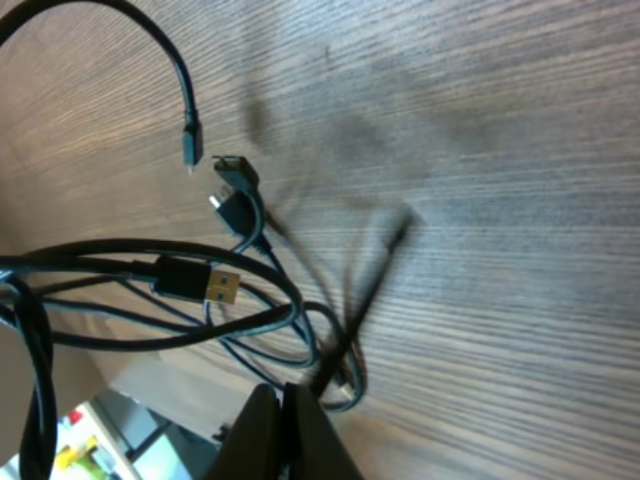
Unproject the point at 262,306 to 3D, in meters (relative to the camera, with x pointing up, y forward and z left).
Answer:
(-0.050, 0.363, 0.044)

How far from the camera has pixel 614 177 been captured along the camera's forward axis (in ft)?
0.566

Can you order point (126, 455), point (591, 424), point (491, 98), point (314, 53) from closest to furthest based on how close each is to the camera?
1. point (491, 98)
2. point (314, 53)
3. point (591, 424)
4. point (126, 455)

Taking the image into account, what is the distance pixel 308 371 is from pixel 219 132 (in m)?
0.196

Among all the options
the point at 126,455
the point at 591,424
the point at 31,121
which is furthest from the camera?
the point at 126,455

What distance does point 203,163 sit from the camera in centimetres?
31.2

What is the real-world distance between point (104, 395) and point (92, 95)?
6.933ft

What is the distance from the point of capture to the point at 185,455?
259.8 cm

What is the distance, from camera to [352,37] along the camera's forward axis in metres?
0.201

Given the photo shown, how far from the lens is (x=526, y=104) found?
0.576 feet

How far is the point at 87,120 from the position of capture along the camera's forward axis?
37.7 centimetres

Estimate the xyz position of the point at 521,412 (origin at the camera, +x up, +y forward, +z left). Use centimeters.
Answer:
(-9.1, 26.1, -10.5)

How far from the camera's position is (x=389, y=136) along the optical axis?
0.217 metres

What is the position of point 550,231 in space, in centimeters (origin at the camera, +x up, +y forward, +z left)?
(0.4, 19.7, -9.1)

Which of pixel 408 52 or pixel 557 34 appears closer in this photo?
pixel 557 34

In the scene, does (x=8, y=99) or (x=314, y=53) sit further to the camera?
(x=8, y=99)

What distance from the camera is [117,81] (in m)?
0.322

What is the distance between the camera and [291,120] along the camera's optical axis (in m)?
0.246

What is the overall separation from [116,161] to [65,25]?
10.7 cm

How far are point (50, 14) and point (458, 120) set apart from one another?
306mm

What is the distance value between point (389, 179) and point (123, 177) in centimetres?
25.8

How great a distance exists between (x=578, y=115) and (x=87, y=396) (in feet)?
2.949
